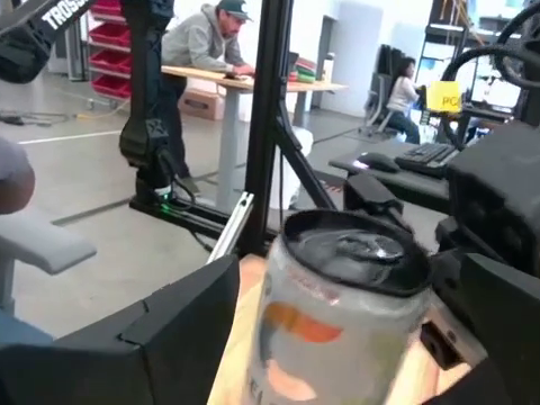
1. State the distance between the gripper fingertips and the can at (347, 285). [m] Answer in a sentence.
The can at (347, 285) lies roughly 0.009m from the fingertips.
